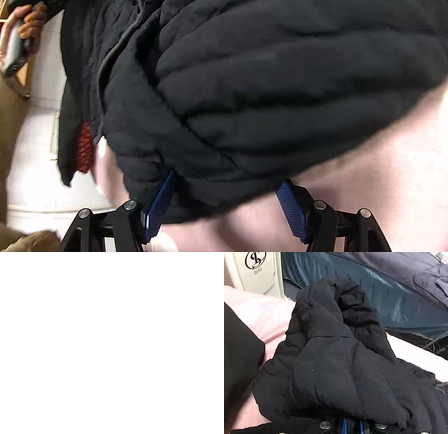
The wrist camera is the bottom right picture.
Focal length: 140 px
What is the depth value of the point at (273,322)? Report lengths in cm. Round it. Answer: 31 cm
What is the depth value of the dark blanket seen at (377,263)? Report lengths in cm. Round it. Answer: 63 cm
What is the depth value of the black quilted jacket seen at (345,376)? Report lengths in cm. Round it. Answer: 10 cm
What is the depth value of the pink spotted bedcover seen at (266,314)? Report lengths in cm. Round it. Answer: 32 cm
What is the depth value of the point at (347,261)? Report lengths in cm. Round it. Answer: 73 cm
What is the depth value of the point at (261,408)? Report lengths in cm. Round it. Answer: 14 cm
